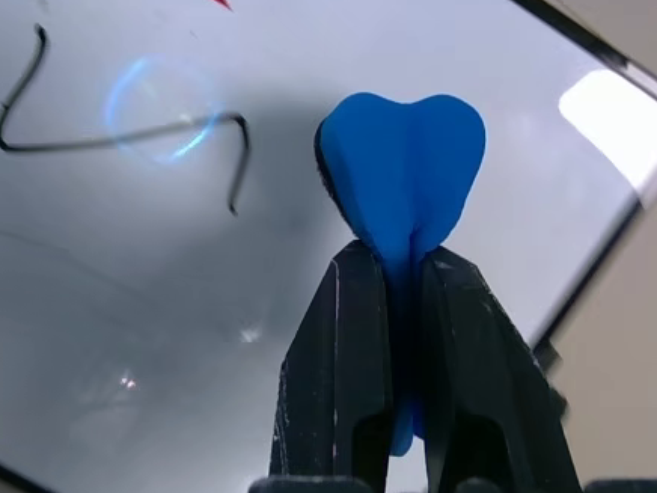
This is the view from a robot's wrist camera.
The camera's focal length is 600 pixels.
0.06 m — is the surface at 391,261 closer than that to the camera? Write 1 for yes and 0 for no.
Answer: 0
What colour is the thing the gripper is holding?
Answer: Blue
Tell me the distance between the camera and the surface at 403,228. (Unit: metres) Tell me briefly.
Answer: About 0.113 m from the camera.
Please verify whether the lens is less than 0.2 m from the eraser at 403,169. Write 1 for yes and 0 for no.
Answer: 1
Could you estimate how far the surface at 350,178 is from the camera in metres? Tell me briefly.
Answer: 0.115 m, roughly.
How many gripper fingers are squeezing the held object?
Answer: Two
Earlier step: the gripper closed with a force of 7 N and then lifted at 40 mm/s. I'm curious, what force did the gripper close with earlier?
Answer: 7 N
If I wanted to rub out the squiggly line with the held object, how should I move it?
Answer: Press lightly and wipe along the line
